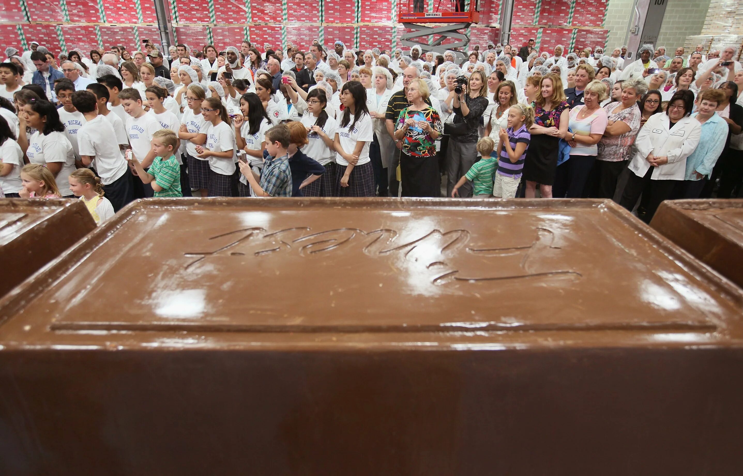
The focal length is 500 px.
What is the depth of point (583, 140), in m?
5.104
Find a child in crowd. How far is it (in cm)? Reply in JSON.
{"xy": [103, 150], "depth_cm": 481.1}
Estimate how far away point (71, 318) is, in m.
1.910
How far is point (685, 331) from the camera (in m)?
1.879
